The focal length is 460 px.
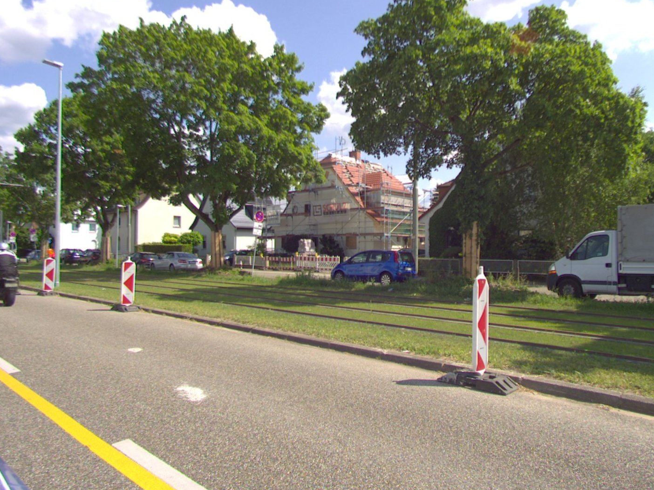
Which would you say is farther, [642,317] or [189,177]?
[189,177]

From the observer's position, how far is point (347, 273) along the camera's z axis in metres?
20.2

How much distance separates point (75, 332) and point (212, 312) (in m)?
2.98

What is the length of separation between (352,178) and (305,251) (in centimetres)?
864

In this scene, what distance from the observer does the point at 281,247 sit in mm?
45226

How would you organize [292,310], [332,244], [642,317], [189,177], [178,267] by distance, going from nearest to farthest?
[642,317]
[292,310]
[189,177]
[178,267]
[332,244]

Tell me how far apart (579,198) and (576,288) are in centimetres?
1097

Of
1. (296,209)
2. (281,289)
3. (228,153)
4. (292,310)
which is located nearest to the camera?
(292,310)

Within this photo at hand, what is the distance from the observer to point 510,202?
22717 mm

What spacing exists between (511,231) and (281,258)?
73.6 feet

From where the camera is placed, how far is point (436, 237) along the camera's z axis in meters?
32.6

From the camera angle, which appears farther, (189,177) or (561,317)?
(189,177)

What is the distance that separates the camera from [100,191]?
38.4 meters

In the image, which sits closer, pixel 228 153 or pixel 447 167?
pixel 447 167

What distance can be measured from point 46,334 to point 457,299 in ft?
34.2

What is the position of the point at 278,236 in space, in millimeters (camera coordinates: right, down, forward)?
(-4612, -870, 45568)

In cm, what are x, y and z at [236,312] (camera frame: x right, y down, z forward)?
(-217, 158, 1151)

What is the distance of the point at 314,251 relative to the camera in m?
37.5

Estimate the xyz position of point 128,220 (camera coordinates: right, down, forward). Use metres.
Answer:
(-22.34, -2.67, 54.43)

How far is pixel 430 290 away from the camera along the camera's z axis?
15257 millimetres

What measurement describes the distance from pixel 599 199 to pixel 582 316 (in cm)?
1190

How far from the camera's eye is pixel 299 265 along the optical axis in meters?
33.9

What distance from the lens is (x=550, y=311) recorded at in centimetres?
1119
